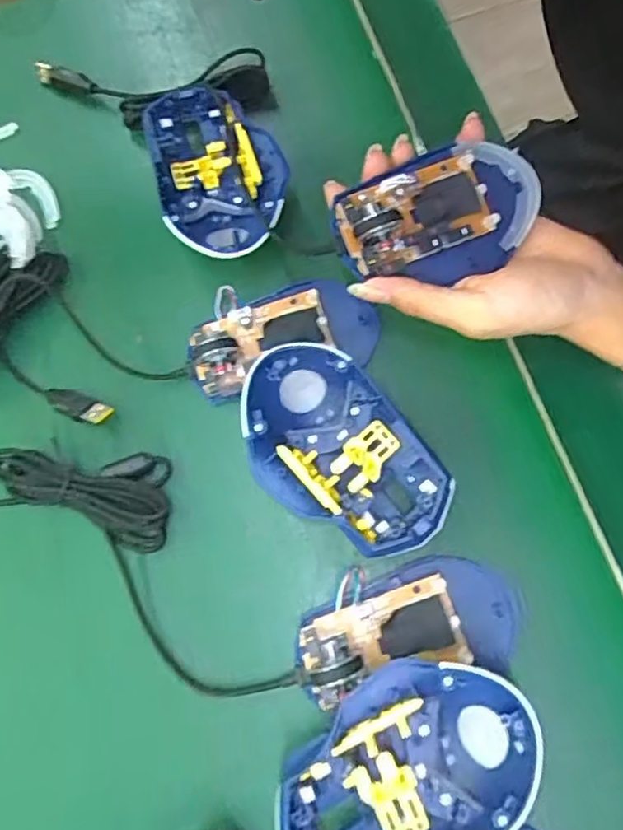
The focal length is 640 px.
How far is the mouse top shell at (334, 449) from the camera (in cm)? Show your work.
Opposite edges: (259, 359), (420, 548)
Physical size ~ 13.1 cm
Size in the image = sqrt((420 - 259)**2 + (548 - 359)**2) = 248 px
Distance from the camera = focal length * physical size / size in the image = 640 * 13.1 / 248 = 33.8 cm
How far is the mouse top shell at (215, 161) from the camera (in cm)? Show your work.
Opposite edges: (209, 85), (210, 258)
Physical size ~ 10.6 cm
Size in the image = sqrt((210 - 209)**2 + (258 - 85)**2) = 173 px
Distance from the camera = focal length * physical size / size in the image = 640 * 10.6 / 173 = 39.2 cm
